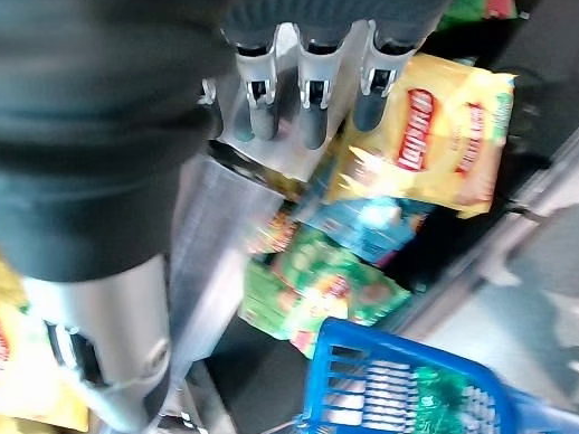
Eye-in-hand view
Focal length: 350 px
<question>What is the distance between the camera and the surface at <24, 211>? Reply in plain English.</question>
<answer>From the lens, the surface at <24, 211> is about 5.7 cm away.</answer>
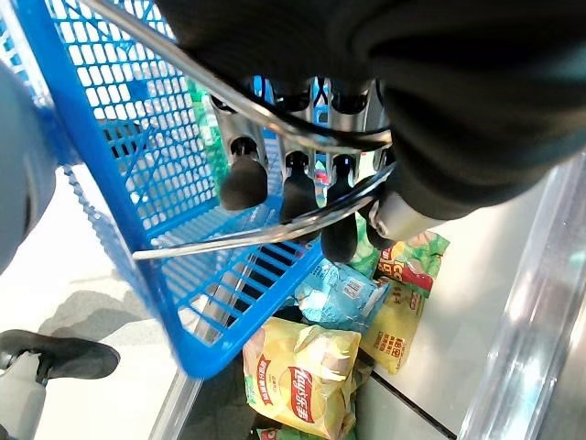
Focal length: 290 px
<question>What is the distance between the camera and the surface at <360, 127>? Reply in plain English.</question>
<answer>From the lens, the surface at <360, 127> is about 11.5 cm away.</answer>
